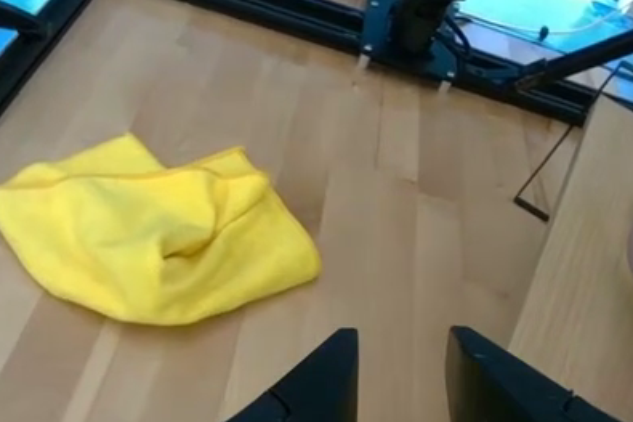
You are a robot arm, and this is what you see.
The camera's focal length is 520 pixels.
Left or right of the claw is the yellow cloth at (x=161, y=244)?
left
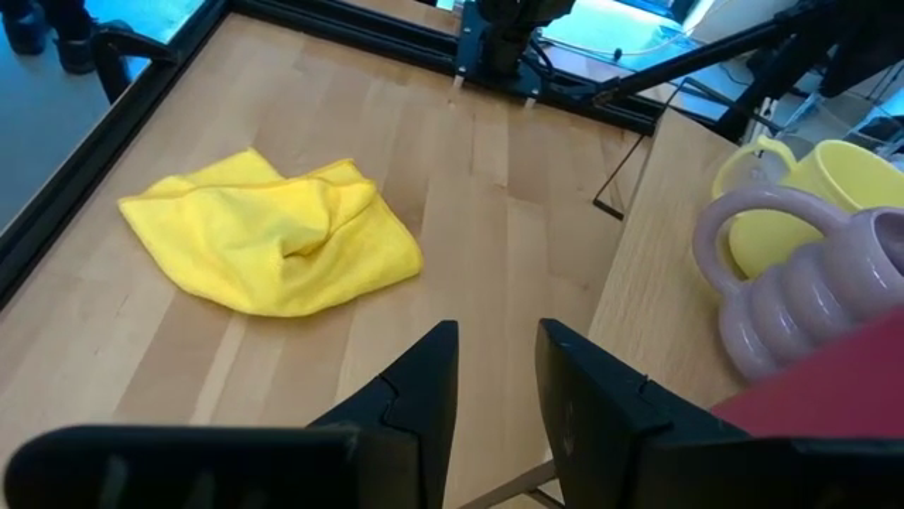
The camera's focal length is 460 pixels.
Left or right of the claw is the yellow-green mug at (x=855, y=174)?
right
